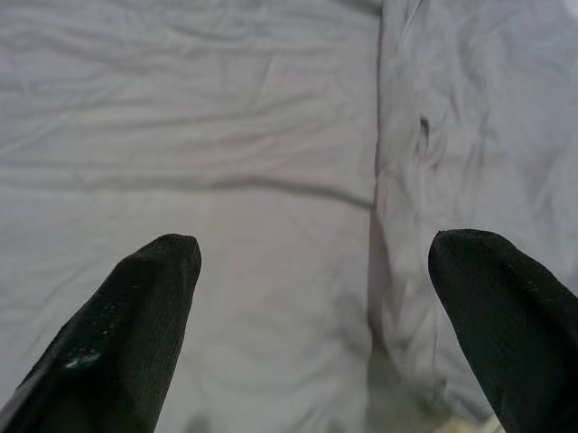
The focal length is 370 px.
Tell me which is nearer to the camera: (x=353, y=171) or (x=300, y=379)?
(x=300, y=379)

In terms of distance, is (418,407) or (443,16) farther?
(443,16)

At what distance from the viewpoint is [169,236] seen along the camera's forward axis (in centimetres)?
9.6

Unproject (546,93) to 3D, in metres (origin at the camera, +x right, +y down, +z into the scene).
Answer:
(0.213, -0.102, 0.302)

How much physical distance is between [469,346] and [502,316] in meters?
0.016

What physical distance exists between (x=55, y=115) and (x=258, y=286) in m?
0.239

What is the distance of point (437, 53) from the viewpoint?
12.77 inches

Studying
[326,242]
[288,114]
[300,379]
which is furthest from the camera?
[288,114]

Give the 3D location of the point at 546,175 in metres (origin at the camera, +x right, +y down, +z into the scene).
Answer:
(0.194, -0.030, 0.275)

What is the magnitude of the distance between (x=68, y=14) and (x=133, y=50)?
95mm

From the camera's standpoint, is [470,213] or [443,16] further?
[443,16]

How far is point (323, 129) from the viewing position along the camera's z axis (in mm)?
316

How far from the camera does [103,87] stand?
0.337 meters

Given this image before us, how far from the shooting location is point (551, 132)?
0.956ft

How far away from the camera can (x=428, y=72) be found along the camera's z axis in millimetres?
319

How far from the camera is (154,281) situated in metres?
0.071

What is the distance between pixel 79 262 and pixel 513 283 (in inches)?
10.11

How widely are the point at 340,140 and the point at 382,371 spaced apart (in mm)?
181

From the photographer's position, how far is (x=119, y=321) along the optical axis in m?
0.060

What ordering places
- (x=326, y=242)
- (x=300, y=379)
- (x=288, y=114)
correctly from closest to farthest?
(x=300, y=379), (x=326, y=242), (x=288, y=114)

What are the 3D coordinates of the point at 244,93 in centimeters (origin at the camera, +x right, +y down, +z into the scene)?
(-4.4, -11.3, 33.9)

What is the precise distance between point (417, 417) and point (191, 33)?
0.400m

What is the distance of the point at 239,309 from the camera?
0.235 m
